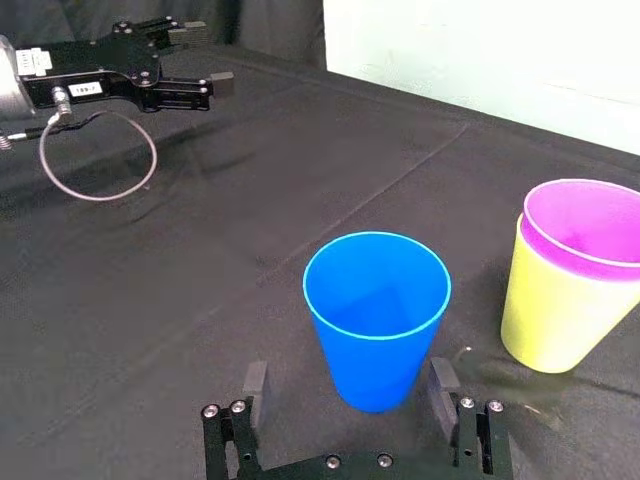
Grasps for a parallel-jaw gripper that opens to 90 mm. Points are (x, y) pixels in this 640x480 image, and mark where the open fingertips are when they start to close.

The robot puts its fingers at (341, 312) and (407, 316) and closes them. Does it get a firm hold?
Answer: No

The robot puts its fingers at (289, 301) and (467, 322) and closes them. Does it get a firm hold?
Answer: Yes

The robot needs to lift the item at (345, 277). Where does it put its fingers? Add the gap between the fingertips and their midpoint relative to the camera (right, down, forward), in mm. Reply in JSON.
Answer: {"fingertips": [[287, 313], [465, 323]], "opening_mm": 86, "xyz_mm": [24, 35, 191]}

